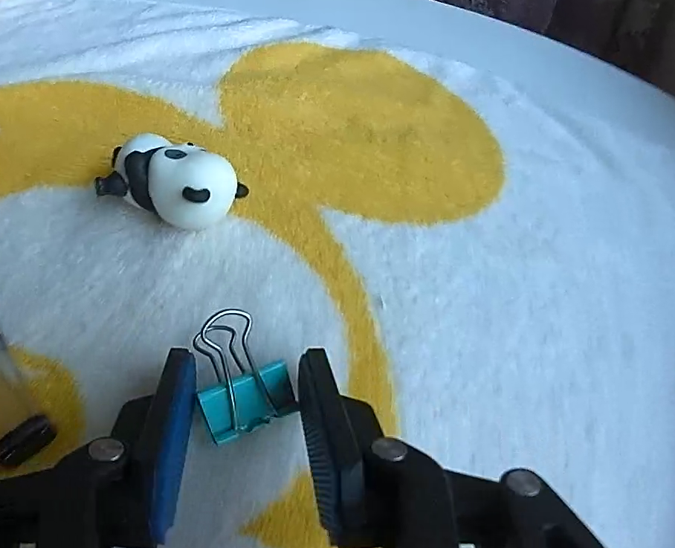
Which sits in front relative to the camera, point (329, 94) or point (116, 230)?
point (116, 230)
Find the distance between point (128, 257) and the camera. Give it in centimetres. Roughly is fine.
15
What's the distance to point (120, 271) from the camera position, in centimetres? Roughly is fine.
15
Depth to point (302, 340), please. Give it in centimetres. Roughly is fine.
14
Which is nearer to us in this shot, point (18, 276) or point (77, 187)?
point (18, 276)
